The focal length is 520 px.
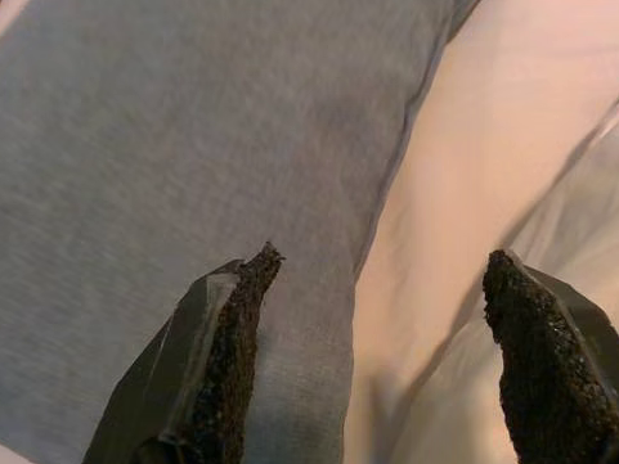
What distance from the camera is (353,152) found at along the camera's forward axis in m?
0.234

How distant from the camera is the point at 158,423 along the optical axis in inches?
2.76

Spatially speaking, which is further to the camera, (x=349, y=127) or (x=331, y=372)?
(x=349, y=127)

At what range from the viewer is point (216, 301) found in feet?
0.295

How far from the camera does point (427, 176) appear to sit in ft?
0.995

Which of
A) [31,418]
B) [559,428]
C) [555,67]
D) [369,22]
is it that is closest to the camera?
[559,428]

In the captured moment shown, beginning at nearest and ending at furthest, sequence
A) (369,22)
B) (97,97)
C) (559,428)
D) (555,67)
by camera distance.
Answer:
(559,428) → (97,97) → (369,22) → (555,67)

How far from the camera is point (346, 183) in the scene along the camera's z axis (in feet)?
0.751

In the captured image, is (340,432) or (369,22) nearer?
(340,432)

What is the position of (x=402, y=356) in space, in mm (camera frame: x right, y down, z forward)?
(44, 59, 249)

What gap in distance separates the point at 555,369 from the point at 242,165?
0.150 m

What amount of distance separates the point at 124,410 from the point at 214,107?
16.1 cm

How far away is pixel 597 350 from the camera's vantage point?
7.8cm

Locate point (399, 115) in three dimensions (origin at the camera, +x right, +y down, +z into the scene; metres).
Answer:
(0.048, -0.062, 0.272)

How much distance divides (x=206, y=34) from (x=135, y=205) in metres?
0.087

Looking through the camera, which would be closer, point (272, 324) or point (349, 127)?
point (272, 324)

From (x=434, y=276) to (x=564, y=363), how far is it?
191 millimetres

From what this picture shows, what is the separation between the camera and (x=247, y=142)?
211 mm

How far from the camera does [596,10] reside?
1.127 feet

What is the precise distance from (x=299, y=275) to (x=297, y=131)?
0.200 feet

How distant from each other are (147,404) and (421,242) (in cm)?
22.4

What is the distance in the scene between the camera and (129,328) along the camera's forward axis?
0.609 feet

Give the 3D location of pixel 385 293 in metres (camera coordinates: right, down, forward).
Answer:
(0.039, 0.032, 0.268)
